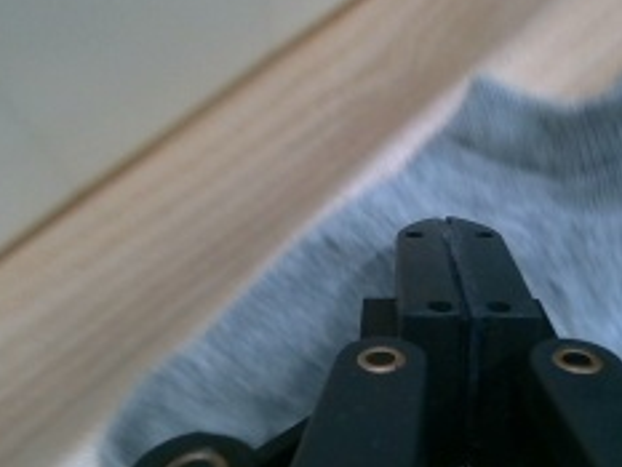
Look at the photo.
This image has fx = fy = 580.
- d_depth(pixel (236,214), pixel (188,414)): 1.3 inches
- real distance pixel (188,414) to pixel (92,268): 1.8 inches
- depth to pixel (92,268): 5.1 inches
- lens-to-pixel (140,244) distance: 5.2 inches
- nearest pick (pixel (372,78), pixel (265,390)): pixel (265,390)
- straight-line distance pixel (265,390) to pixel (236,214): 1.8 inches
